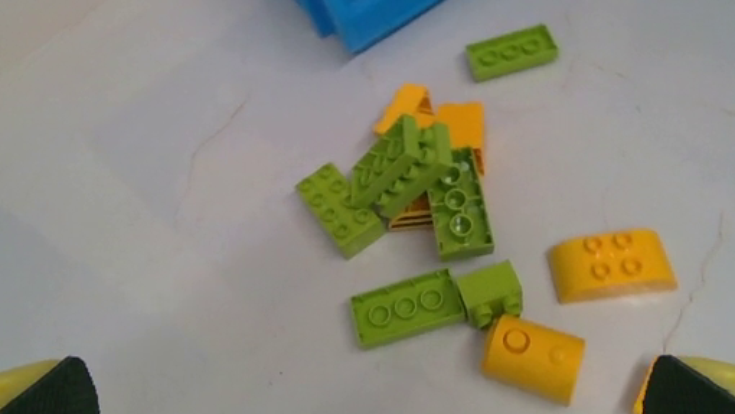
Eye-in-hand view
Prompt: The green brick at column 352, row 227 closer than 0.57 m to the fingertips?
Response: yep

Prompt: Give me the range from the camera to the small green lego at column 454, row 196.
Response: about 0.342 m

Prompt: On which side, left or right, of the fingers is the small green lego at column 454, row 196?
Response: right

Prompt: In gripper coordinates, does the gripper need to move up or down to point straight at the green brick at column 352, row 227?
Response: down

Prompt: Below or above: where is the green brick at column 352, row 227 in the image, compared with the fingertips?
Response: above

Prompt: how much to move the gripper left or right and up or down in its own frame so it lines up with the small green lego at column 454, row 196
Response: 0.055 m right and 0.088 m down

